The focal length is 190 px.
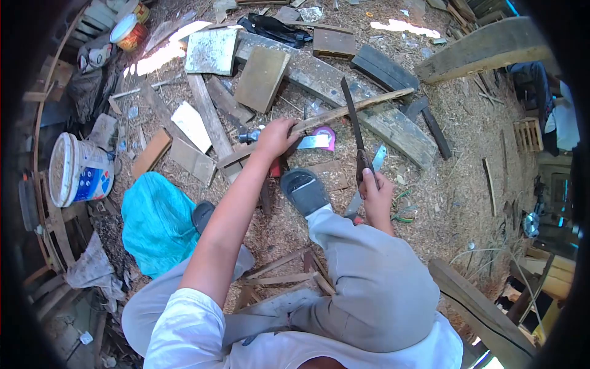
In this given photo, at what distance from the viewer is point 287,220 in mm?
651

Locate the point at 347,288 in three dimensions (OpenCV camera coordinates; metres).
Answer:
(0.063, 0.124, 0.210)

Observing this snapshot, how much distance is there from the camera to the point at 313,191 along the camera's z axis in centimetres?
59.0

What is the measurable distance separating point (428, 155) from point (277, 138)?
1.848 ft

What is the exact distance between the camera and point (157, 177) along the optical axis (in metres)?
0.54

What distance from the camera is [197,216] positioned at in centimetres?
63.2

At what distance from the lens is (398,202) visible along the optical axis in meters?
0.65

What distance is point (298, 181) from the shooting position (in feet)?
1.93

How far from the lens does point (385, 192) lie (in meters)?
0.38

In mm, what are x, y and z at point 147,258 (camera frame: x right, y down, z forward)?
(-497, 225, 448)

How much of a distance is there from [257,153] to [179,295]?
0.34 metres

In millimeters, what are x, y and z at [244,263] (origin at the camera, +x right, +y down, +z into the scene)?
(-170, 233, 550)

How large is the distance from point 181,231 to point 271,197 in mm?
344

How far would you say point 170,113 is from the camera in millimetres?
582

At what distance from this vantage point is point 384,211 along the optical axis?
0.38m
